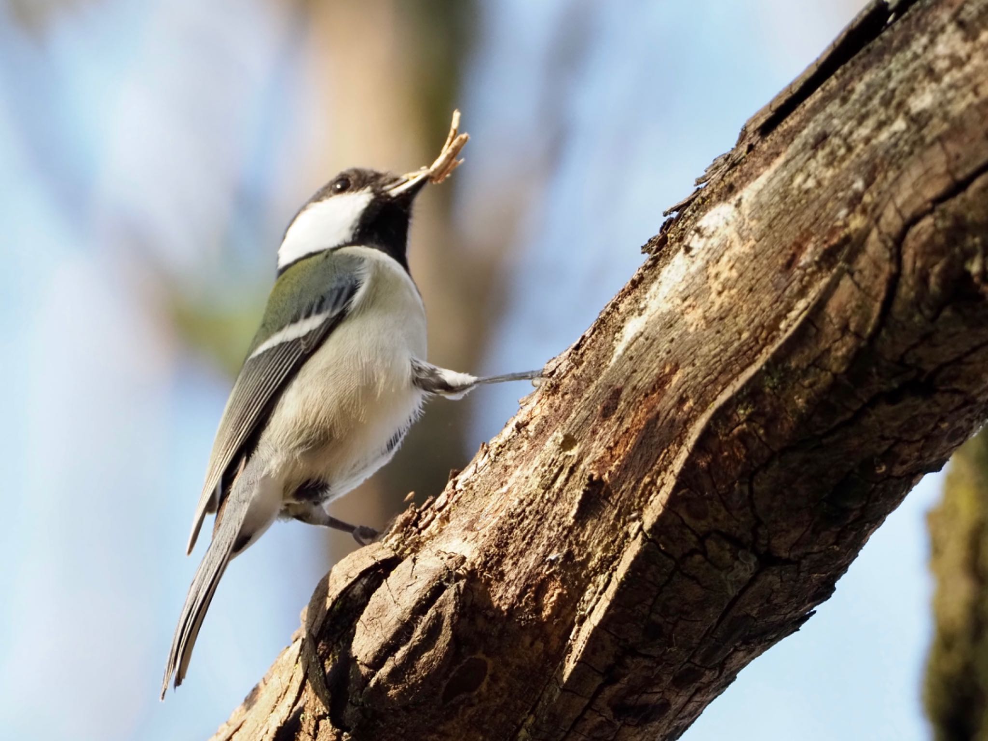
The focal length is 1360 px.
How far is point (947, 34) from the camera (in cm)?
18.5
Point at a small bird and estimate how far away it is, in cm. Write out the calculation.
Location: (323, 375)
Endpoints: (161, 694), (454, 117)
Size in the image = √((454 − 161)² + (694 − 117)²) = 647 px
True size ≈ 14.5 cm
Distance from the camera = focal length × true size ÷ size in the image = 1360 × 14.5 ÷ 647 = 30.5 cm
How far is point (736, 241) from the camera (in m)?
0.202
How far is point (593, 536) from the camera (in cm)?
21.5
